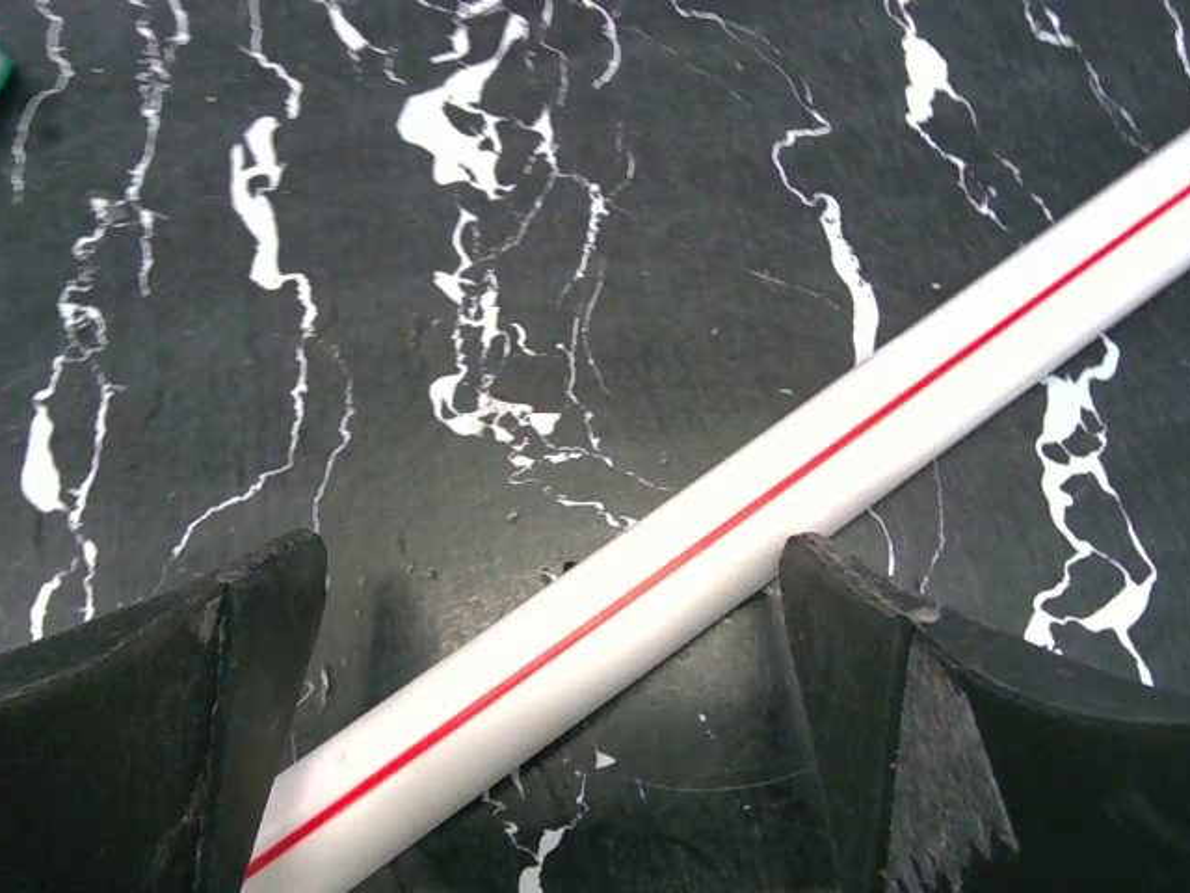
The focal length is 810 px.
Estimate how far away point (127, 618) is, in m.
0.100
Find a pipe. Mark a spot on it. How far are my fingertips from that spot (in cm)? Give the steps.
Where the fingertips would meet: pixel (550, 550), depth ≈ 14.9 cm
Pipe: pixel (413, 761), depth ≈ 14.3 cm
Ahead = object depth − fingertip depth = 14.3 − 14.9 = -0.6 cm
Right of the fingertips ≈ -2.4 cm
Down from the fingertips ≈ 3.7 cm
Total distance = √(ahead² + right² + down²) = √((-0.6)² + (-2.4)² + 3.7²) = 4.5 cm
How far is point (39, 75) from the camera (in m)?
0.222
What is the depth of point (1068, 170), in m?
0.201
